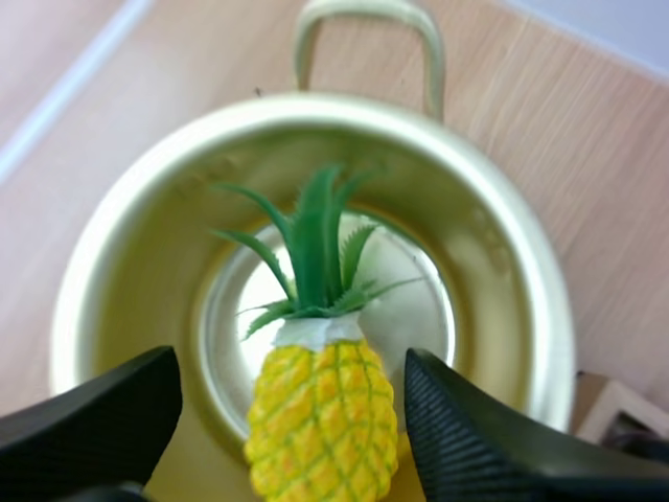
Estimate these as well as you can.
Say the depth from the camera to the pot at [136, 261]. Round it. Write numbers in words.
fifteen centimetres

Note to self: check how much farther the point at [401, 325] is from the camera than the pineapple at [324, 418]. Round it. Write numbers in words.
seven centimetres

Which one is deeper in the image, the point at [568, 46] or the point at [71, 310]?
the point at [568, 46]

